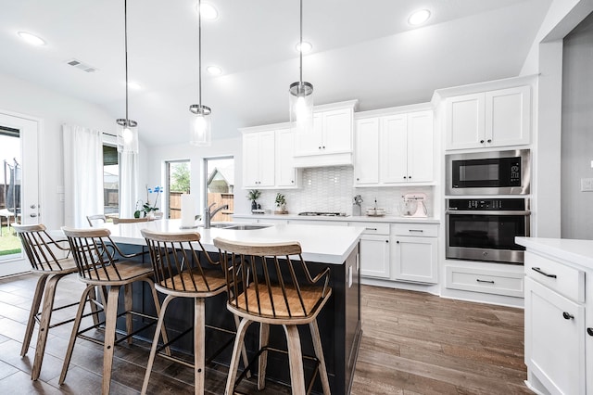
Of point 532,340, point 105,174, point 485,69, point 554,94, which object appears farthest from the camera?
point 105,174

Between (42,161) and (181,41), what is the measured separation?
3.06 metres

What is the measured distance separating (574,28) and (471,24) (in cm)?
85

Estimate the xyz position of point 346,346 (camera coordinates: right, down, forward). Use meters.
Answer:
(0.28, 0.83, 1.42)

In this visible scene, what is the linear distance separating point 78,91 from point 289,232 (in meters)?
4.58

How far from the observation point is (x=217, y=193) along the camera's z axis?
5.23 meters

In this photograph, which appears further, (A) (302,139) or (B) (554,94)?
(A) (302,139)

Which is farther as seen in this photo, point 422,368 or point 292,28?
point 292,28

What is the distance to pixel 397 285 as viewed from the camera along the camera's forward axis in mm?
3246

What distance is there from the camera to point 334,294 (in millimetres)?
1379

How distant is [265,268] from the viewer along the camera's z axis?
3.52ft

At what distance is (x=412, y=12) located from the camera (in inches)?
94.3

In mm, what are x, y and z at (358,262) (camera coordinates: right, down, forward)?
(473, 502, 1955)

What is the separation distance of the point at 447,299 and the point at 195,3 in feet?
13.1

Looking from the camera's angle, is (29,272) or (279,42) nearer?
(279,42)

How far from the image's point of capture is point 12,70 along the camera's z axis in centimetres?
351

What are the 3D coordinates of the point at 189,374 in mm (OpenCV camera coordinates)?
(-693, 1143, 1647)

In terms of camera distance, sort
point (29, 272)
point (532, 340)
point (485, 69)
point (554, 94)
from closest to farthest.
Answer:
point (532, 340) < point (554, 94) < point (485, 69) < point (29, 272)

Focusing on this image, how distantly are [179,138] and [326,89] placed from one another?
130 inches

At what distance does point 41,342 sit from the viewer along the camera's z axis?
5.30 feet

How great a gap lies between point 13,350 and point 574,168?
16.4ft

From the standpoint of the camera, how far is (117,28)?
106 inches

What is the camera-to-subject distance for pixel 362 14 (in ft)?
7.97
